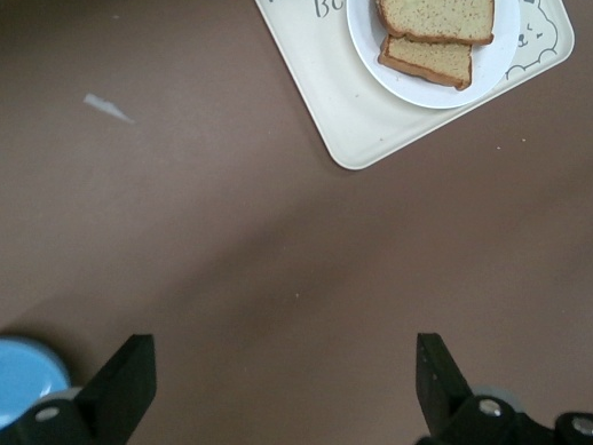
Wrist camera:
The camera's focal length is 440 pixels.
In the wrist cam view, is the bread near (x=440, y=62) up or down from where the gripper points, and by how much?
Up: 16.3cm
Should the jaws be shifted right to match up with the bread near (x=440, y=62)?
Yes
How far should I advance the hand so its fingertips are level with the bread near (x=440, y=62)?
About 37.0cm
